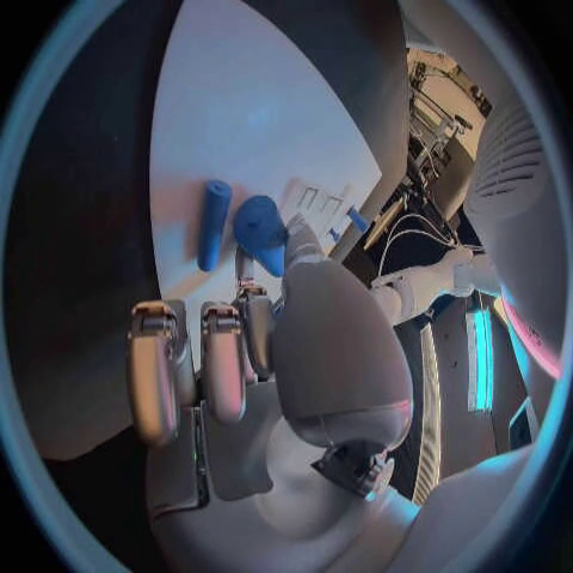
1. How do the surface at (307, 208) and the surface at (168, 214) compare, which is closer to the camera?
The surface at (168, 214).
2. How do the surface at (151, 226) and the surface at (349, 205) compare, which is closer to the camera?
The surface at (151, 226).
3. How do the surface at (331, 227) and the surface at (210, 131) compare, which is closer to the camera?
The surface at (210, 131).
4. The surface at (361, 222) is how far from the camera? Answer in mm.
247 mm.
